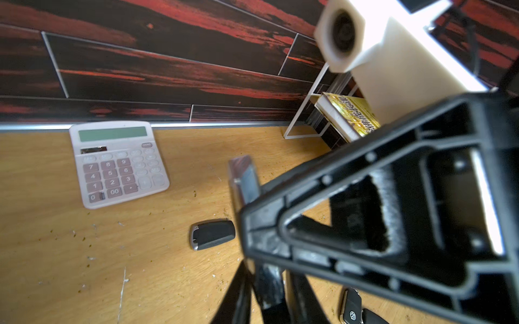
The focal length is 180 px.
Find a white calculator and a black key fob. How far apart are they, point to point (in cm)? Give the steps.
White calculator: at (119, 165), depth ≈ 31.6 cm
Black key fob: at (215, 232), depth ≈ 31.6 cm
Offset across the image ≈ 19.9 cm
Depth offset = 31.6 - 31.6 = 0.0 cm
Distance = √(offset across the image² + depth offset²) = √(19.9² + 0.0²) = 19.9 cm
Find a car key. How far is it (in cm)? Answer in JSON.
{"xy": [368, 314], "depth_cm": 33.6}
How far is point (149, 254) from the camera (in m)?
0.27
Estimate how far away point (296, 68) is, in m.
0.55
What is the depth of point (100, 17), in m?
0.28
